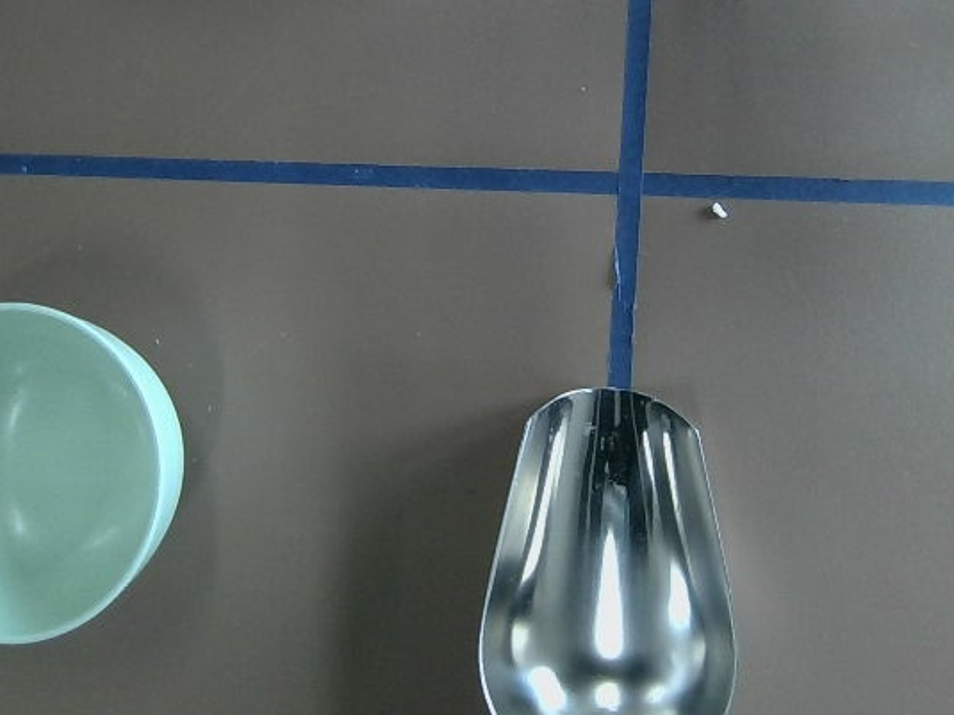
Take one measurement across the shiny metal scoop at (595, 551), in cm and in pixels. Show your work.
Actual size ~ 9.0 cm
Edge pixels: (496, 551), (721, 551)
Size in pixels = 721 - 496 = 225 px
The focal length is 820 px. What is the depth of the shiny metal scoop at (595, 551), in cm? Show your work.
Distance = focal length * actual size / size in pixels = 820 * 9.0 / 225 = 32.8 cm
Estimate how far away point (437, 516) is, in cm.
36.4
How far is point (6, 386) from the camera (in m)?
0.374
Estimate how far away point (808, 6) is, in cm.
35.5
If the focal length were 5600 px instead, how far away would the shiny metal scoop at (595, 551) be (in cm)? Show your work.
Distance = focal length * actual size / size in pixels = 5600 * 9.0 / 225 = 224.0 cm
